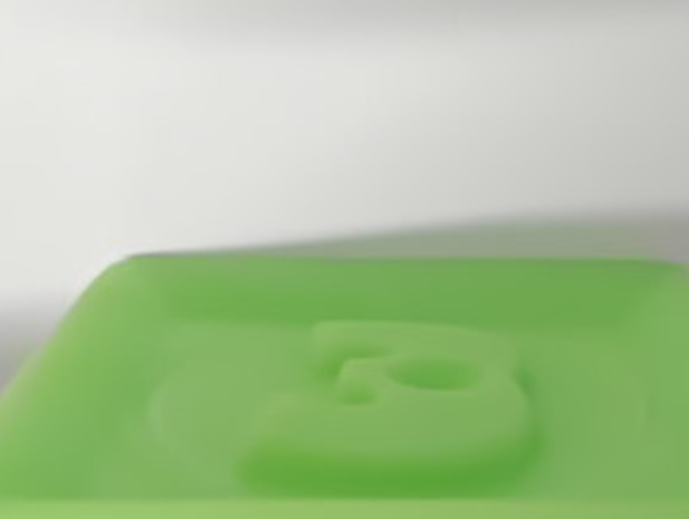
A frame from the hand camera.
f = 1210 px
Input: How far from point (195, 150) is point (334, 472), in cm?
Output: 4.1 centimeters
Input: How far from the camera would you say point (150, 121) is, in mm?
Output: 109 millimeters
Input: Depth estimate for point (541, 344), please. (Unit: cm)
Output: 9.9 centimeters
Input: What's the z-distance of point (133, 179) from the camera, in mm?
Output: 110 millimeters
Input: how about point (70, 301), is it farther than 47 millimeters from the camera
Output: yes
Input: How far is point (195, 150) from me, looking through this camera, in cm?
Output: 10.9 centimeters
